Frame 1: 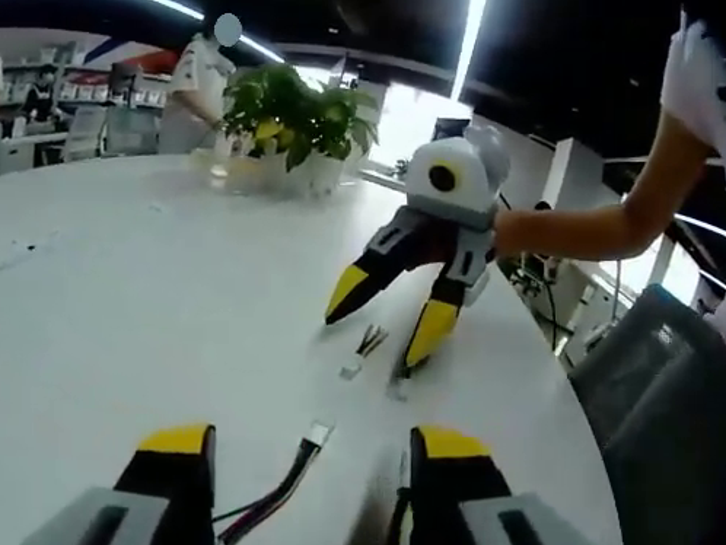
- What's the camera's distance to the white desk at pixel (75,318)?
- 0.136 m.
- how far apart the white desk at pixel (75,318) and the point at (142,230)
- 0.186 m.
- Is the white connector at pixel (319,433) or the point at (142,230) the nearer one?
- The white connector at pixel (319,433).
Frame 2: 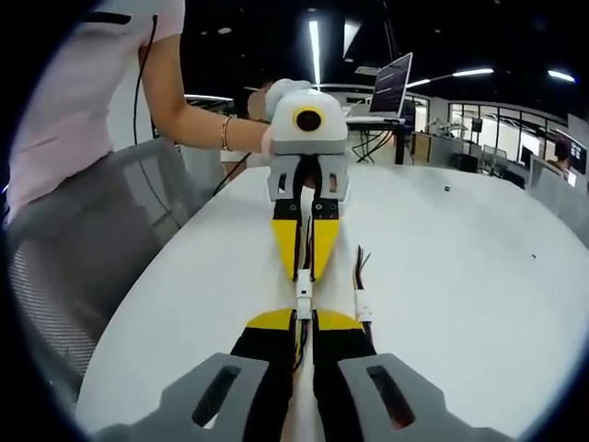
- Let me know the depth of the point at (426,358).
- 0.093 m.
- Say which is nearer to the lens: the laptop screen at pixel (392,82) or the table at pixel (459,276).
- The table.
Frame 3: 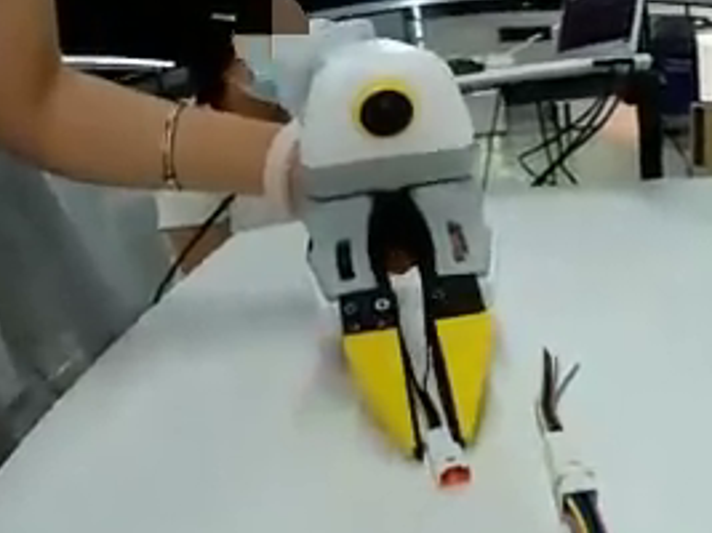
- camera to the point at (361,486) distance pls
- 0.171 m.
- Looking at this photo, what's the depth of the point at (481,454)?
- 0.175 m.
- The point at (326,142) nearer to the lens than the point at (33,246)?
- Yes.
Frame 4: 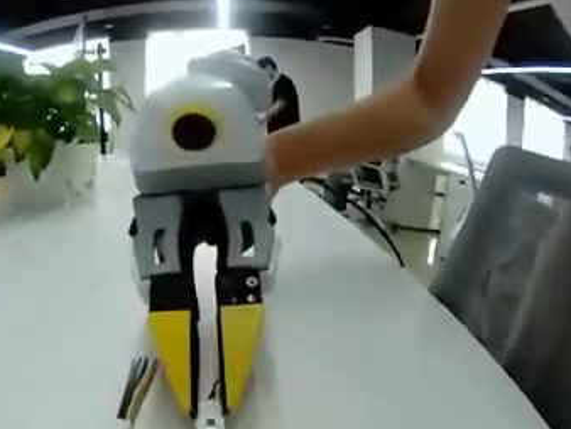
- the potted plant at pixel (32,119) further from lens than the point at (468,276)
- Yes.
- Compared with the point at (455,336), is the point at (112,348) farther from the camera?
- No.
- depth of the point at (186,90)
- 0.170 m.
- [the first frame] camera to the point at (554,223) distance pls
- 0.307 m.
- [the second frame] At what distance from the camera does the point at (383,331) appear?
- 0.122 m.
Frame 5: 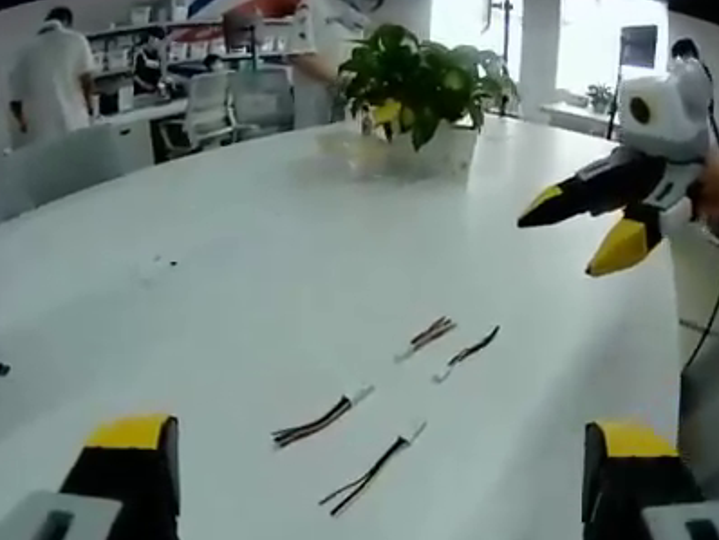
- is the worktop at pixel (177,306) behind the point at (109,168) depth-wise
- No.
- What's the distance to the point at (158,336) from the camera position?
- 0.345 m.
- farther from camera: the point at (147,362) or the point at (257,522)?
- The point at (147,362).
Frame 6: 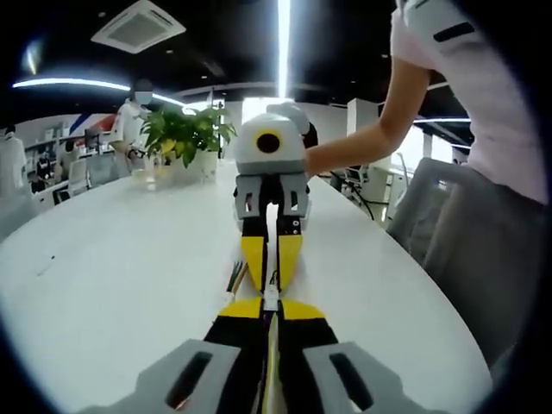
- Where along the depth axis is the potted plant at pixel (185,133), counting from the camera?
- 0.514 m.
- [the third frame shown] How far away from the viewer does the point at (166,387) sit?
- 0.278 m.
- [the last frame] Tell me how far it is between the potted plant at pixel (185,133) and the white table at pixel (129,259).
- 0.482 m.
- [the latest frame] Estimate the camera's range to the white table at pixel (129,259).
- 0.179 m.
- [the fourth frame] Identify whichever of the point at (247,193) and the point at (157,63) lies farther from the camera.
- The point at (157,63).
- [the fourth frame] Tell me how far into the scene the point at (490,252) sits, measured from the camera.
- 0.285 m.
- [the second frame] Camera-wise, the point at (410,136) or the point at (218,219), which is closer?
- The point at (218,219).
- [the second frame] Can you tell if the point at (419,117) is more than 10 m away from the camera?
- No.
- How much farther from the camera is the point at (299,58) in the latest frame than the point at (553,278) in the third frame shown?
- 2.261 m.
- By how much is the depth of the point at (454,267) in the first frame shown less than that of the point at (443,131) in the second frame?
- 3.270 m.
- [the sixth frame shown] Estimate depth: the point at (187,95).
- 4.403 m.
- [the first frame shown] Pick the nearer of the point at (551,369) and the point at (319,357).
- The point at (319,357).
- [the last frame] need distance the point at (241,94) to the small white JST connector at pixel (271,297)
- 5.845 m.
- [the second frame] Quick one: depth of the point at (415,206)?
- 0.297 m.
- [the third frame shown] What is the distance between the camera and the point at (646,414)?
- 0.175 m.
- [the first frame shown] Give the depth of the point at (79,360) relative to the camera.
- 0.112 m.
